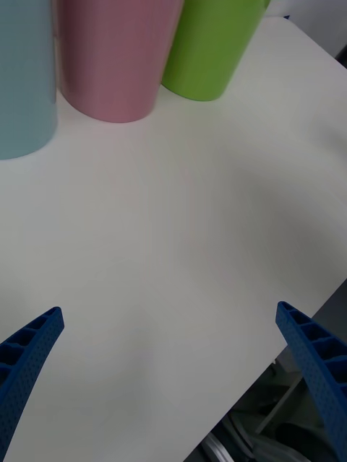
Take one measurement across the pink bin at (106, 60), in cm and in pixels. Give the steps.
Physical size ≈ 13.6 cm
Opposite edges: (61, 60), (165, 60)
Apparent size = 165 - 61 = 104 px
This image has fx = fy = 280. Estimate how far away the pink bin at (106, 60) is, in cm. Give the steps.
Distance from the camera = focal length × physical size / apparent size = 280 × 13.6 / 104 = 36.6 cm
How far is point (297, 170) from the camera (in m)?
0.47
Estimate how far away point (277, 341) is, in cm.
30.7
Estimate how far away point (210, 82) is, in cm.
47.0
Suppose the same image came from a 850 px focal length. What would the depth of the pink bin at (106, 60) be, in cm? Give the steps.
Distance from the camera = focal length × physical size / apparent size = 850 × 13.6 / 104 = 111.2 cm
